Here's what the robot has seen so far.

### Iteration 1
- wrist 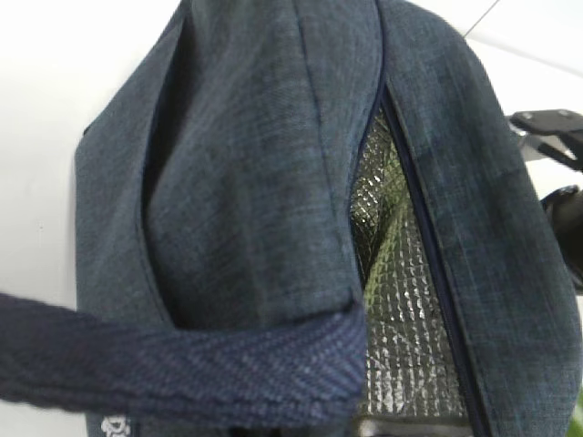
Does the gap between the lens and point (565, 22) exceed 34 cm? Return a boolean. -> true
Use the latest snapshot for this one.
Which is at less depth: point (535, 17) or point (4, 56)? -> point (4, 56)

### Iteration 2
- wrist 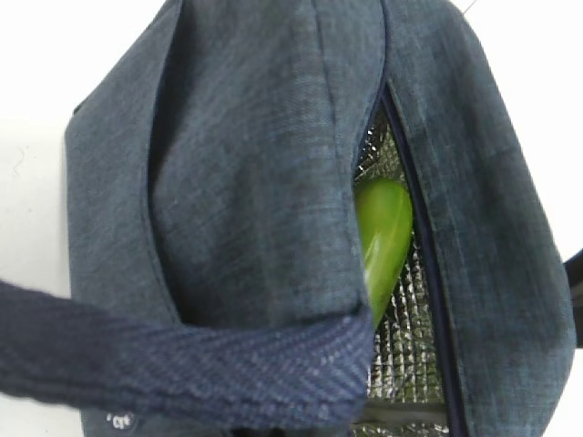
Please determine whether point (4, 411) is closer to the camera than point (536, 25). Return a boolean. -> true
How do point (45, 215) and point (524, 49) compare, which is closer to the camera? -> point (45, 215)
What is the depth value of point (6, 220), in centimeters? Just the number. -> 23.3

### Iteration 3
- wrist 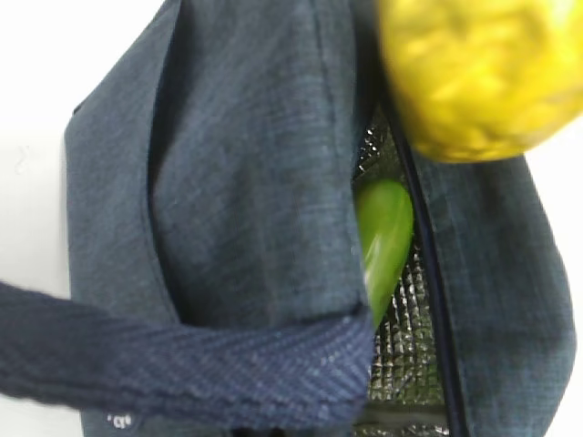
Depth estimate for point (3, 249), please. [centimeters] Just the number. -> 23.0
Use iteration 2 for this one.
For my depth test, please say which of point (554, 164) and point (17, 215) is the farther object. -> point (554, 164)
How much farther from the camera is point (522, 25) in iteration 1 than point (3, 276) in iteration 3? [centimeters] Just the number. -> 28.4
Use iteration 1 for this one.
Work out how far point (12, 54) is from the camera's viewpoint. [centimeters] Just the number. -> 27.0
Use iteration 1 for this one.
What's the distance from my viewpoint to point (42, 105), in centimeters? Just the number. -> 26.5
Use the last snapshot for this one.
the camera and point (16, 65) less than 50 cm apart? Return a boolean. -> true
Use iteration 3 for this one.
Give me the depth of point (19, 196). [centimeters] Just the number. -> 23.9
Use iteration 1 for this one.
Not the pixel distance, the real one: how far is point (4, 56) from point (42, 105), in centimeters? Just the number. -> 3.8
